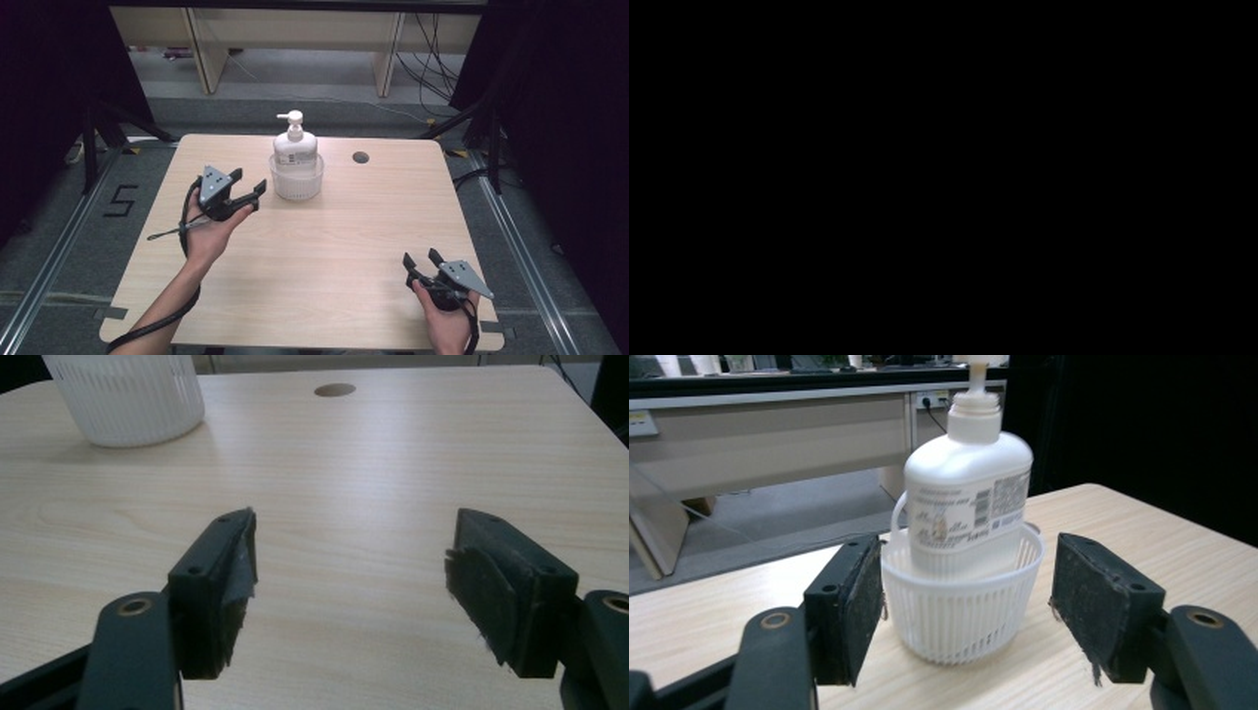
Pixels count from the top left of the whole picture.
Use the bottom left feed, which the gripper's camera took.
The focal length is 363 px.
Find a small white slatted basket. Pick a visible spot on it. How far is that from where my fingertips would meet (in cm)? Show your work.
Where the fingertips would meet: at (350, 531), depth ≈ 11.2 cm
Small white slatted basket: at (123, 389), depth ≈ 31.1 cm
Forward = object depth - fingertip depth = 31.1 - 11.2 = 19.9 cm
Right of the fingertips ≈ -18.0 cm
Down from the fingertips ≈ -11.1 cm
Total distance = √(forward² + right² + down²) = √(19.9² + (-18.0)² + (-11.1)²) = 29.0 cm
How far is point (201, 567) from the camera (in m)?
0.070
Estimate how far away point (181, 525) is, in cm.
24.0
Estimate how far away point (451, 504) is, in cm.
23.1
